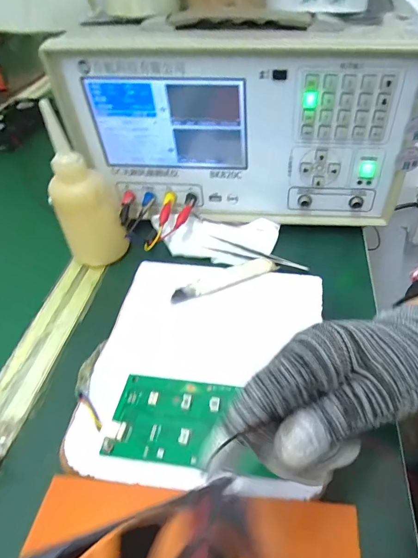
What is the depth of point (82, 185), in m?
0.345
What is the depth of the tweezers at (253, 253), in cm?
40.3
